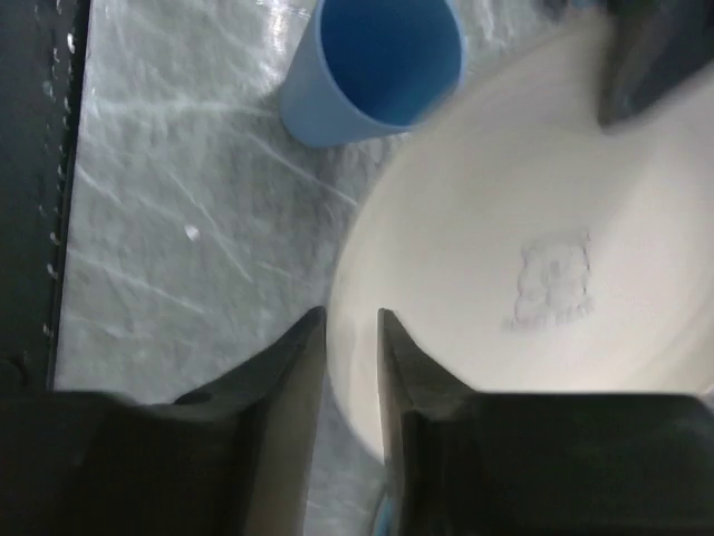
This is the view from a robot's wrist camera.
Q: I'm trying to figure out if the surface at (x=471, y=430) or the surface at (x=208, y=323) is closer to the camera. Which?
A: surface at (x=471, y=430)
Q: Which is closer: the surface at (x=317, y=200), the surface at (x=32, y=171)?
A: surface at (x=32, y=171)
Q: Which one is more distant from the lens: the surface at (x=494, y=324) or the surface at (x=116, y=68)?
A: surface at (x=116, y=68)
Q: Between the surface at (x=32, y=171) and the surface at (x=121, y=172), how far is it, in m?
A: 0.048
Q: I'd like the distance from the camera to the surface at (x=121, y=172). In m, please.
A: 0.287
